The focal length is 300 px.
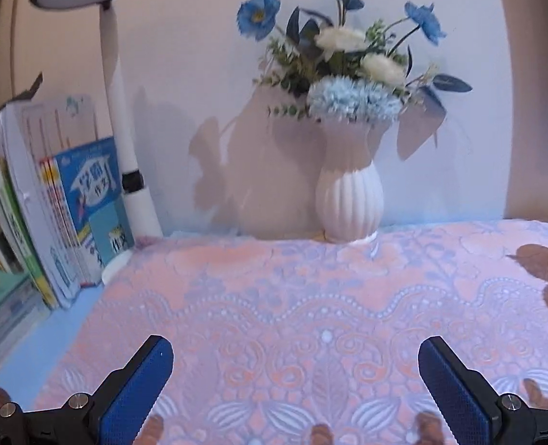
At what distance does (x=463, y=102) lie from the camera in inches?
14.25

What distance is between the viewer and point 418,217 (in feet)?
1.452

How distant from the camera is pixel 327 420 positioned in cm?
15.9

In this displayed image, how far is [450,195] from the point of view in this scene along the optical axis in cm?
42.0

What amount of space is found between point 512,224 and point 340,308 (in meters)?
0.336

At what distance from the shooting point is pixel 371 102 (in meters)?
0.299

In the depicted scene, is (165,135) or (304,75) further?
(165,135)

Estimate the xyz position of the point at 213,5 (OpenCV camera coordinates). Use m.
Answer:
(-0.097, -0.334, 0.355)

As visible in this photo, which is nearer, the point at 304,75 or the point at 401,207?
the point at 304,75

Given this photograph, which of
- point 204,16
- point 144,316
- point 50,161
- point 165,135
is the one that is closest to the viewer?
point 144,316

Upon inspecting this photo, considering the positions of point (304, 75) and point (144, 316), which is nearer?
point (144, 316)

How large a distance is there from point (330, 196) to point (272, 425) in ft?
0.900

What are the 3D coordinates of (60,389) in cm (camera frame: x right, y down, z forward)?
(-20.0, 14.3, 18.4)

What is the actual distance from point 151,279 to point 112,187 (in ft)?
0.712

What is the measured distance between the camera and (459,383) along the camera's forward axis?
2.61 inches

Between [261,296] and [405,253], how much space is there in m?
0.186

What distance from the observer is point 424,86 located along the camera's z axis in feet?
1.163

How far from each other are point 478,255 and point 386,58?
0.869 ft

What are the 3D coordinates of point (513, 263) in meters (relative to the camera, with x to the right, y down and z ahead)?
(0.295, 0.042, 0.276)

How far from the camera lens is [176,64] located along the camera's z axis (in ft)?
1.312

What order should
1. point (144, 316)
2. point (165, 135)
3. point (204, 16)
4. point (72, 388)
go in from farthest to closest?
point (165, 135), point (204, 16), point (144, 316), point (72, 388)

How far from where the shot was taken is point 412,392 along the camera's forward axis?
0.165 m

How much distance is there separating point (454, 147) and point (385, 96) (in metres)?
0.183
